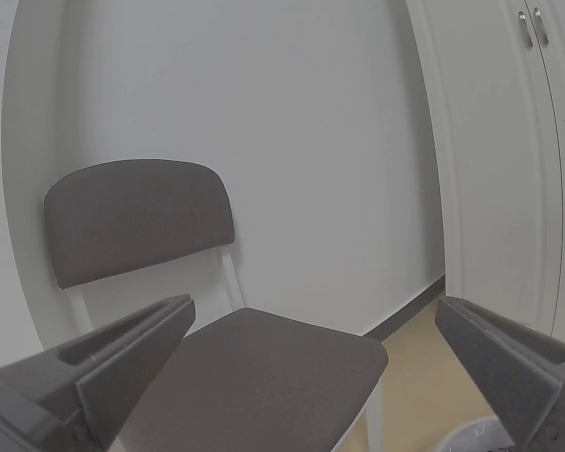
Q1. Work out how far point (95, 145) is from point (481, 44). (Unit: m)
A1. roughly 1.070 m

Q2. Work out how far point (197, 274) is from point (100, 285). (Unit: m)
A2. roughly 0.222 m

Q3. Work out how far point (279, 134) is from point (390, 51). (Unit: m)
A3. roughly 0.711 m

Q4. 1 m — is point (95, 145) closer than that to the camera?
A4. yes

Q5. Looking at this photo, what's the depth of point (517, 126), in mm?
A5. roughly 533 mm

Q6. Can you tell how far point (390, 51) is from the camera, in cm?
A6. roughly 93.5 cm

